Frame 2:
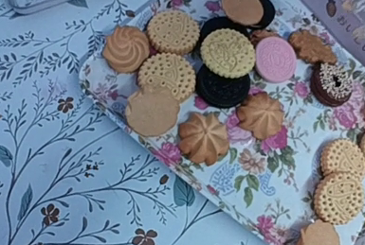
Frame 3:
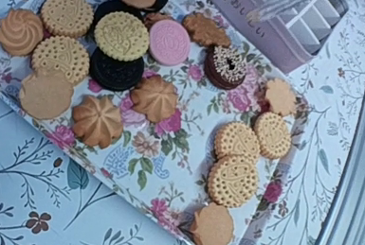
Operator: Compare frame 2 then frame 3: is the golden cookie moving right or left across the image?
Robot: left
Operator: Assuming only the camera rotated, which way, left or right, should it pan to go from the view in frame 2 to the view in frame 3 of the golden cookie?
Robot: right
